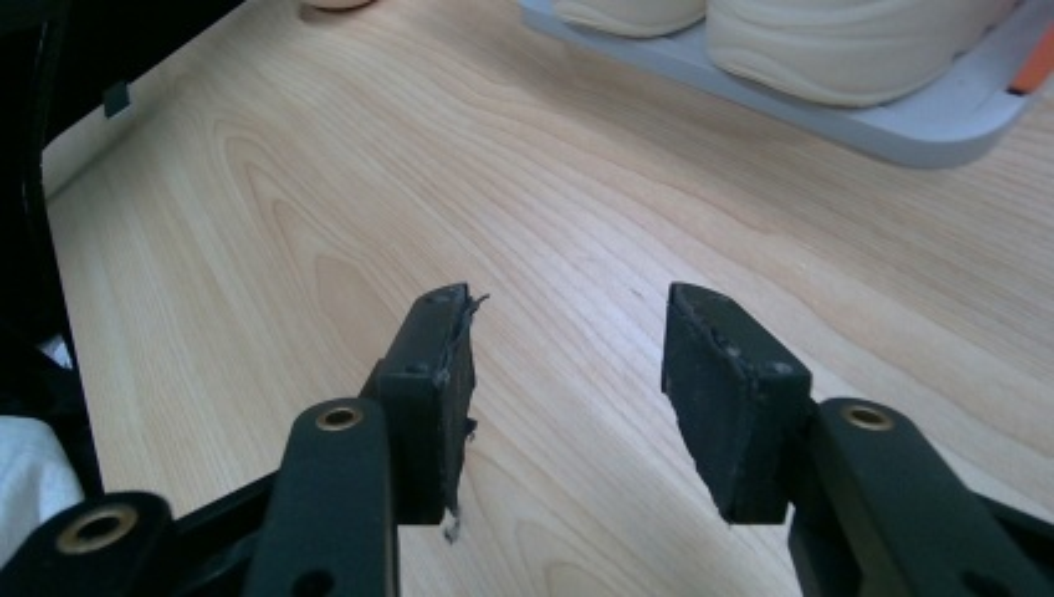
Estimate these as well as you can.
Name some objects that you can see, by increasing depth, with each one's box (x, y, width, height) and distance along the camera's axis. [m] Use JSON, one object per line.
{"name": "beige round object", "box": [706, 0, 311, 107], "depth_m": 0.171}
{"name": "light gray tray", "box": [520, 0, 534, 169], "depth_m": 0.177}

